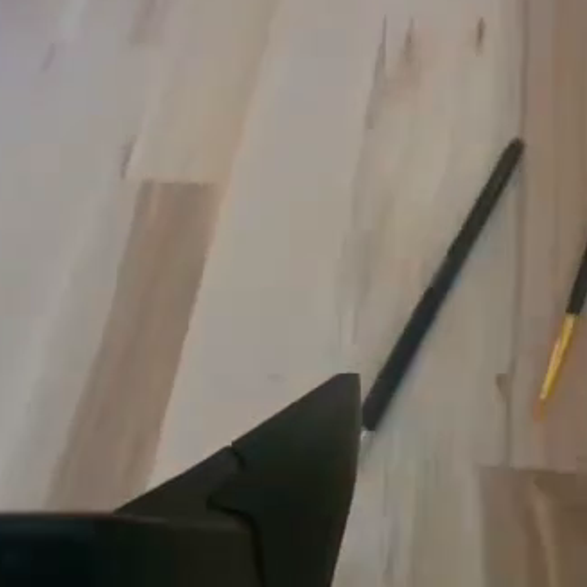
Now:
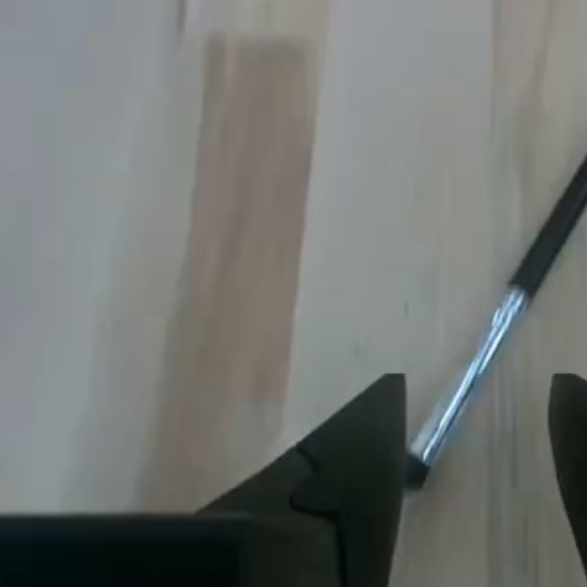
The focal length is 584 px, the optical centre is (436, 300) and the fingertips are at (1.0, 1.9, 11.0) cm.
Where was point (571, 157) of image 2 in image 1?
[403, 285]
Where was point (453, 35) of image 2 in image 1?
[325, 180]
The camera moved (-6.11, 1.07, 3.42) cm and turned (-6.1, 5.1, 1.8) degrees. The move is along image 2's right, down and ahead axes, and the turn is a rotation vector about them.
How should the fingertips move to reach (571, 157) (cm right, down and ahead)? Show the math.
In image 1: (403, 285)
Lens distortion: small
Without the rotation = (403, 285) rotated by (6.1, -5.1, -1.8) degrees = (348, 224)
Shift in x = 348 − 571 = -223 px
Pixels from centre = 348 − 436 = -88 px
Depth = (focal length × move right − pixels from centre × move ahead) ÷ shift = (584 × (-6.11) − (-88) × 3.42) ÷ (-223) = (-3568.24 − (-300.96)) ÷ (-223) = -3267.28 ÷ (-223) = 14.7 cm
Right of the camera = (x − centre x) × depth ÷ focal length = (571 − 436) × 14.7 ÷ 584 = 3.4 cm
Down from the camera = (y − centre y) × depth ÷ focal length = (157 − 300) × 14.7 ÷ 584 = -3.6 cm
From the fingertips = (right, down, depth) − fingertips = (3.4, -3.6, 14.7) − (1.0, 1.9, 11.0) = (2.4, -5.5, 3.7) cm
If I closed now, would that point be between the fingertips? no
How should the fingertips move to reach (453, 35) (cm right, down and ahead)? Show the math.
In image 1: (325, 180)
Lens distortion: small
Without the rotation = (325, 180) rotated by (6.1, -5.1, -1.8) degrees = (261, 115)
Shift in x = 261 − 453 = -192 px
Pixels from centre = 261 − 436 = -175 px
Depth = (focal length × move right − pixels from centre × move ahead) ÷ shift = (584 × (-6.11) − (-175) × 3.42) ÷ (-192) = (-3568.24 − (-598.5)) ÷ (-192) = -2969.74 ÷ (-192) = 15.5 cm
Right of the camera = (x − centre x) × depth ÷ focal length = (453 − 436) × 15.5 ÷ 584 = 0.5 cm
Down from the camera = (y − centre y) × depth ÷ focal length = (35 − 300) × 15.5 ÷ 584 = -7.0 cm
From the fingertips = (right, down, depth) − fingertips = (0.5, -7.0, 15.5) − (1.0, 1.9, 11.0) = (-0.5, -8.9, 4.5) cm
If I closed now, would that point be between the fingertips? no
